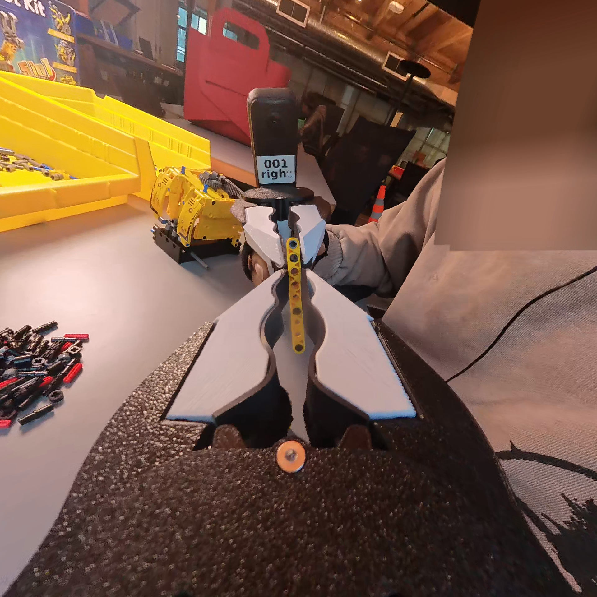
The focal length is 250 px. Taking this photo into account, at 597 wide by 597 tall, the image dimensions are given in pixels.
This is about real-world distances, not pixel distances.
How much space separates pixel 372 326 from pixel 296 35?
22.644 ft

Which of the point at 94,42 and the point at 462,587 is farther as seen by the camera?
the point at 94,42

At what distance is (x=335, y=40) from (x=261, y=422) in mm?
6881

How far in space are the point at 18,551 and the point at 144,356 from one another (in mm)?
124

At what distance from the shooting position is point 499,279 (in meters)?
0.200

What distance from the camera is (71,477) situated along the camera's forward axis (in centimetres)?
14.9

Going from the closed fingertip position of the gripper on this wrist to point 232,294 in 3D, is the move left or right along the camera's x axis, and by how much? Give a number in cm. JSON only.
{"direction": "left", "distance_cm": 8.9}

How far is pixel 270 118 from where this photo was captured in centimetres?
22.3

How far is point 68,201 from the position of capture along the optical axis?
12.29 inches

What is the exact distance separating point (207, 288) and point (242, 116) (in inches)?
33.37

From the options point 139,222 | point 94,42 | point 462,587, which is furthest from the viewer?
point 94,42

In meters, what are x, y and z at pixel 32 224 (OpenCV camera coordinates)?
(-0.321, -0.089, 0.302)

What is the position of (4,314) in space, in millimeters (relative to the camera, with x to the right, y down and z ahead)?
(-246, 14, 209)

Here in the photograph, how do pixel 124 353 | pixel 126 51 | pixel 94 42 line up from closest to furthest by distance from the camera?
pixel 124 353, pixel 94 42, pixel 126 51

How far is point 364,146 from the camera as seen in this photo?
46.69 inches

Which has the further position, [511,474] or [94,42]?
[94,42]

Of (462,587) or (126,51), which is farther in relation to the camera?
(126,51)

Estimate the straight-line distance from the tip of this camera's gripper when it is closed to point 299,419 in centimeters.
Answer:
14.6

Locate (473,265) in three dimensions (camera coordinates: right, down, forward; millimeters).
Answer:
(157, -30, 226)

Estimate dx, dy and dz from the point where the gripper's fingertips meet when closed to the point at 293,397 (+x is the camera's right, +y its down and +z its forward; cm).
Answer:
(-0.5, 11.1, 9.1)

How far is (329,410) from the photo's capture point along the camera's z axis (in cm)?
7.1

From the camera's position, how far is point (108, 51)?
2.332 meters

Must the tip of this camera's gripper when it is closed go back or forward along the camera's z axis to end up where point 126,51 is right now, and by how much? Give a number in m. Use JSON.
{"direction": "forward", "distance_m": 2.320}

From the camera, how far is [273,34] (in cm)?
472.1

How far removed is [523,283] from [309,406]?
196 millimetres

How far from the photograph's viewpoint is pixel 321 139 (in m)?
3.902

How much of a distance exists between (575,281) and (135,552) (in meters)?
0.237
